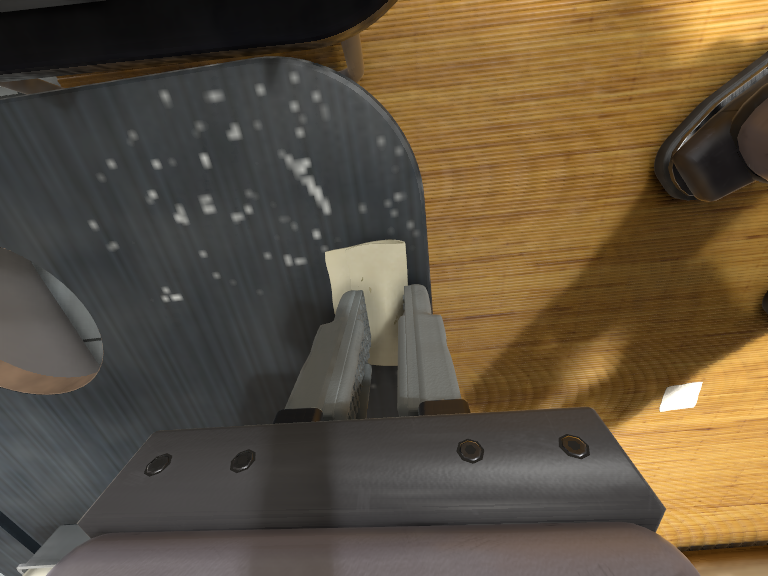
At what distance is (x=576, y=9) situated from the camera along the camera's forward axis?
309 mm

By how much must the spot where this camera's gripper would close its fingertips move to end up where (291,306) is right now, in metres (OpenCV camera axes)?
(-0.048, -0.003, 0.002)

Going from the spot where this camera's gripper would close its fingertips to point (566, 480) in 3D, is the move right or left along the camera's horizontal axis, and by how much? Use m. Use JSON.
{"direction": "right", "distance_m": 0.028}

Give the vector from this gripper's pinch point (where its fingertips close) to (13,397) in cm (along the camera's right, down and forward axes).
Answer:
(-21.5, 5.1, 2.5)

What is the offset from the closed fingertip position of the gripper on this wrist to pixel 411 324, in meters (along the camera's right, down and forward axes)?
(0.009, 0.001, -0.039)

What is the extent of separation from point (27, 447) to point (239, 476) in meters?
0.253

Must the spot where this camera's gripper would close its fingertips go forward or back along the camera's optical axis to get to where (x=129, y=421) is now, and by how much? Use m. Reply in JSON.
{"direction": "forward", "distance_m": 0.035}

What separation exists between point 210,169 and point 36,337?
50.2 centimetres

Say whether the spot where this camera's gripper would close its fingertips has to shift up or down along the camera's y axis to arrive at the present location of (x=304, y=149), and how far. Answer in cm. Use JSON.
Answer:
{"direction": "up", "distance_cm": 6.8}

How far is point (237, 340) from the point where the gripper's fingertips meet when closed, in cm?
8.1

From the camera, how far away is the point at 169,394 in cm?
17.9

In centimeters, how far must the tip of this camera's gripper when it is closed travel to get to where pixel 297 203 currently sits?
6.5

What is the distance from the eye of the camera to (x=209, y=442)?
65mm

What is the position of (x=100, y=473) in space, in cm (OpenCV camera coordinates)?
(-19.1, 12.5, 20.9)

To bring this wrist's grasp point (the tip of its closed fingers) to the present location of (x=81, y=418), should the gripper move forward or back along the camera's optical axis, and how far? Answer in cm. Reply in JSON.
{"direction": "forward", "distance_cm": 3.3}

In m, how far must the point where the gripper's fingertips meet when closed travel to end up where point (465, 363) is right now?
0.390

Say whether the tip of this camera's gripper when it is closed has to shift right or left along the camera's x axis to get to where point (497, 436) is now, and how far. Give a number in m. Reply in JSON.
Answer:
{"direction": "right", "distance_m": 0.020}

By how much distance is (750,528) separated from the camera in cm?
73.3

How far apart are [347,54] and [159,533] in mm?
307

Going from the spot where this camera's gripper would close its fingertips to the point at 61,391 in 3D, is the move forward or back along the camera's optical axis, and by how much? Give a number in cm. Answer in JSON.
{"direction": "forward", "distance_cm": 2.6}
